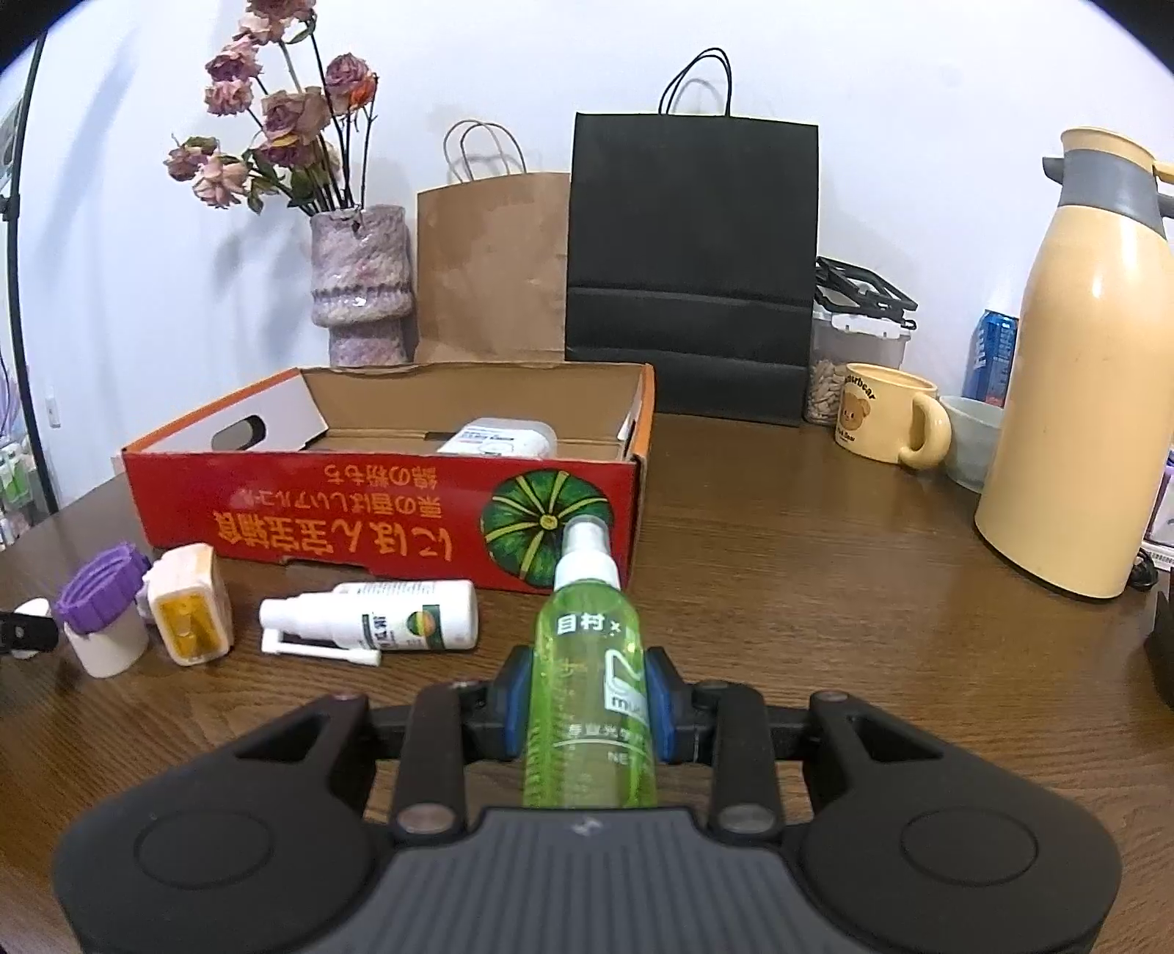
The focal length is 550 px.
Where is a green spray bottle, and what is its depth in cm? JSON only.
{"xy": [588, 740], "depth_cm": 10.8}
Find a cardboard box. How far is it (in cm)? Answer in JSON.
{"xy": [323, 465], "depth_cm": 24.3}
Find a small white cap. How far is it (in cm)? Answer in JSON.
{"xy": [585, 538], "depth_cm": 18.5}
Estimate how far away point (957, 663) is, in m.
0.22
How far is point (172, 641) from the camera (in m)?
0.19
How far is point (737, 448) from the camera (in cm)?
47.9
